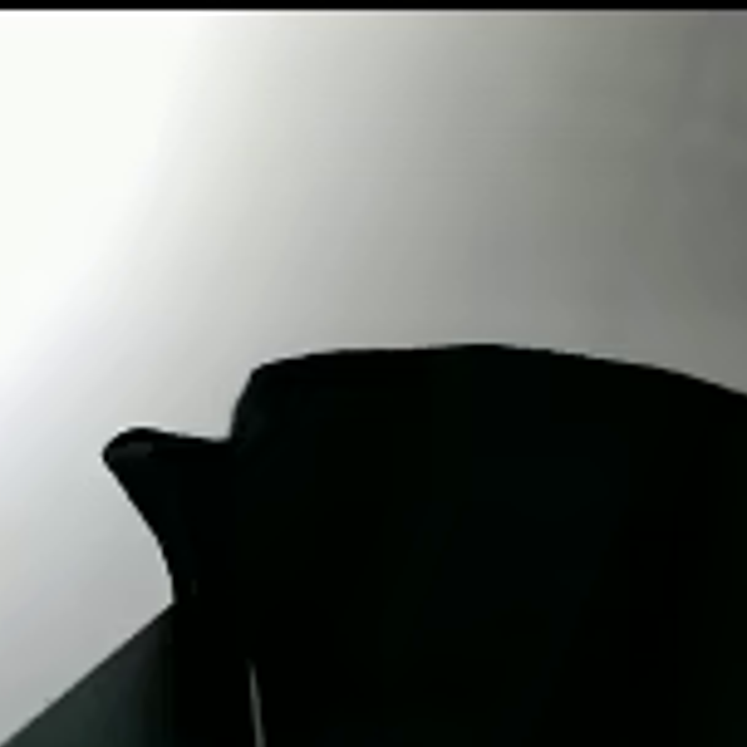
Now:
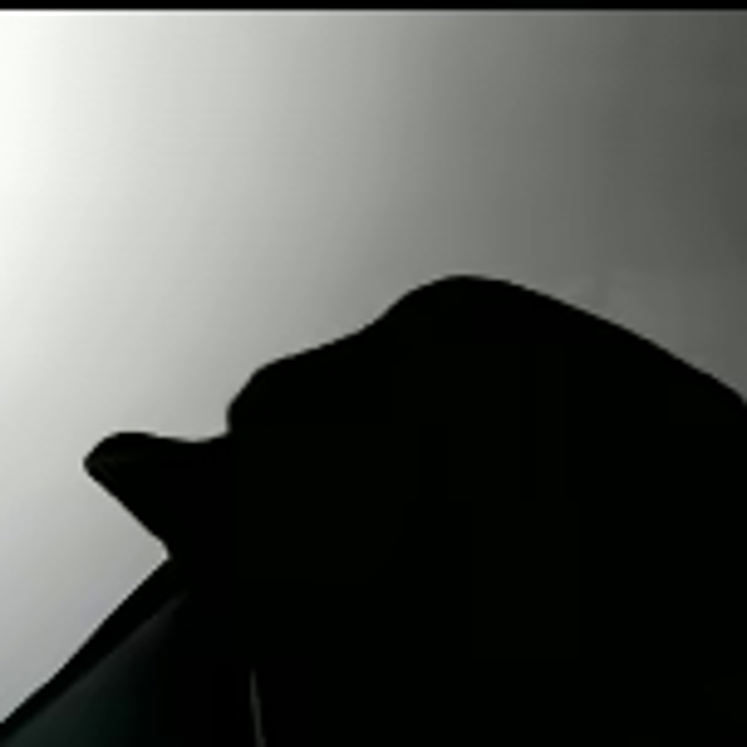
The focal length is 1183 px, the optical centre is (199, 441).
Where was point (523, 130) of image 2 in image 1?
out of view
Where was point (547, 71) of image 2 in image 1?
out of view
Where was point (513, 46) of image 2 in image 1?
out of view
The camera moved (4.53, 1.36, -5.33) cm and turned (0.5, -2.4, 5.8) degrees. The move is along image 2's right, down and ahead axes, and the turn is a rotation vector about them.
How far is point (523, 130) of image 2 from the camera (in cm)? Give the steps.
In image 1: out of view, so can't triangulate
Estimated depth ≈ 23.9 cm
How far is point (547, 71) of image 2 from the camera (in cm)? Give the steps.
In image 1: out of view, so can't triangulate
Estimated depth ≈ 23.7 cm
